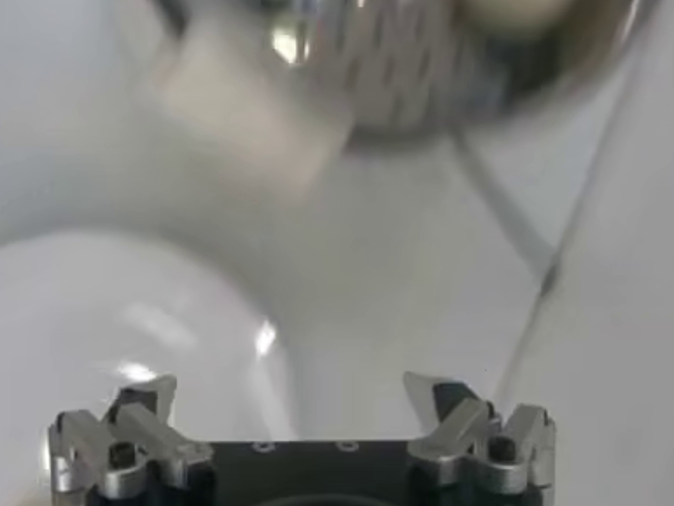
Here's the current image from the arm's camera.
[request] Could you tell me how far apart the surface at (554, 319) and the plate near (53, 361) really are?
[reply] 43.2 cm
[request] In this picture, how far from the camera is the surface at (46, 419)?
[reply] 38.8 cm
